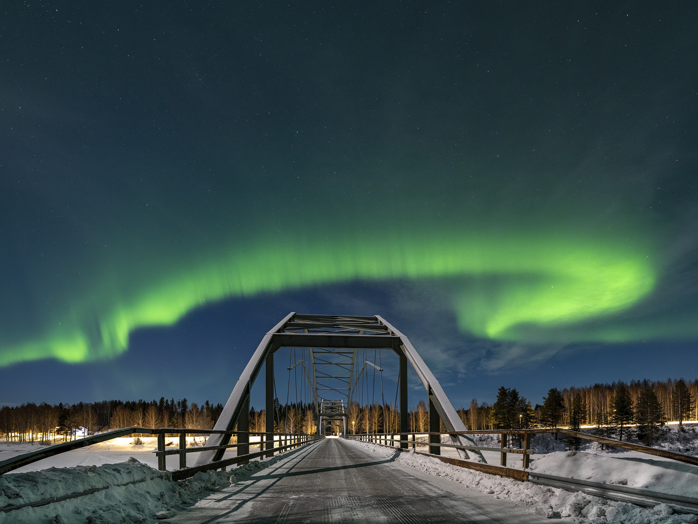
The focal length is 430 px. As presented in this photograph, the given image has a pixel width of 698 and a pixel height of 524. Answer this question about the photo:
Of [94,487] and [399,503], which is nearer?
[94,487]

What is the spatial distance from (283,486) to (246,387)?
20.1 feet

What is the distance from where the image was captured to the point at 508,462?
27.9 feet

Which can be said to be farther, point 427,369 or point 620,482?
point 427,369

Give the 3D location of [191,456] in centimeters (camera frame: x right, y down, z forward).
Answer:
(-1566, 1954, 4292)

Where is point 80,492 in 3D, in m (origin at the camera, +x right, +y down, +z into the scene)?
(-2.61, 2.27, 4.20)

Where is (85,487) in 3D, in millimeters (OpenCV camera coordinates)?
(-2626, 2267, 4301)

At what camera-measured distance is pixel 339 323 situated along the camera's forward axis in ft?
90.0

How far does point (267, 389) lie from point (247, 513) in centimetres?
1443

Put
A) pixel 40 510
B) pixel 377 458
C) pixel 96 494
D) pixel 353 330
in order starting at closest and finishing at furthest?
1. pixel 40 510
2. pixel 96 494
3. pixel 377 458
4. pixel 353 330

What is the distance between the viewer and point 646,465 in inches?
190

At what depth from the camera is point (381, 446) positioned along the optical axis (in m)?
25.7

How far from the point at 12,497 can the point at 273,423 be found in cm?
1389

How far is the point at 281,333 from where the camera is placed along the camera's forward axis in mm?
19420

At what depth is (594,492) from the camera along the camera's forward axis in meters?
4.81

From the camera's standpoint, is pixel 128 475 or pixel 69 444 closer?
pixel 69 444

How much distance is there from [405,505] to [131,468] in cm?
341

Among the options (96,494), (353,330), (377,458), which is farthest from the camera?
(353,330)

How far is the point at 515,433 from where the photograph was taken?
288 inches

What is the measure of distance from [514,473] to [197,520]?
15.2 ft

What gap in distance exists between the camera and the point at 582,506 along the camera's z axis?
14.8ft

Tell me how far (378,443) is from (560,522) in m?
31.7

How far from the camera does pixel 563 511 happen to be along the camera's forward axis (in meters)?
4.52
